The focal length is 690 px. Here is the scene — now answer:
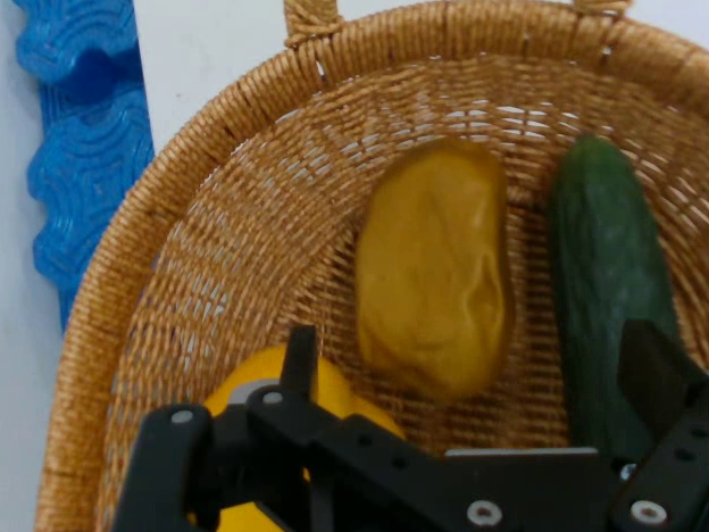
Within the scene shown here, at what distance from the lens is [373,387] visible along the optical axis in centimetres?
28.5

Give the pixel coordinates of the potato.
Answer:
(433, 277)

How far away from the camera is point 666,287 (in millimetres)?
221

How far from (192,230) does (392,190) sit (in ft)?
0.269

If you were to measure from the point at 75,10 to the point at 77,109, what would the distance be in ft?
0.225

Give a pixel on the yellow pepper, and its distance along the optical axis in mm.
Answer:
(260, 366), 234 mm

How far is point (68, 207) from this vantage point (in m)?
0.446

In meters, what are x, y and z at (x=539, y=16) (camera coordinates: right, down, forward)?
(0.058, -0.078, 0.217)

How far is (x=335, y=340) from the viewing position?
295 mm

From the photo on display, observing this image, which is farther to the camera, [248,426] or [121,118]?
[121,118]

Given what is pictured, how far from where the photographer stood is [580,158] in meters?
0.246

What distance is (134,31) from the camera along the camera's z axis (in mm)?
458

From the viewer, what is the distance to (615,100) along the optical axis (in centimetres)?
23.4

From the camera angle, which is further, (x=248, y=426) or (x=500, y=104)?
(x=500, y=104)

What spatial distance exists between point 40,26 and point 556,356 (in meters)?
0.417

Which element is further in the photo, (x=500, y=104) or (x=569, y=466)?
(x=500, y=104)

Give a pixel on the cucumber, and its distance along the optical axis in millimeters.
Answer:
(602, 256), 225 millimeters

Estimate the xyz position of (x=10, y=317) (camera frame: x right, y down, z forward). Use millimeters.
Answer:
(-221, 33, 447)

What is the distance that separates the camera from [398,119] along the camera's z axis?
0.272m

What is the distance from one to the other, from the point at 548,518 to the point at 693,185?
0.176 meters
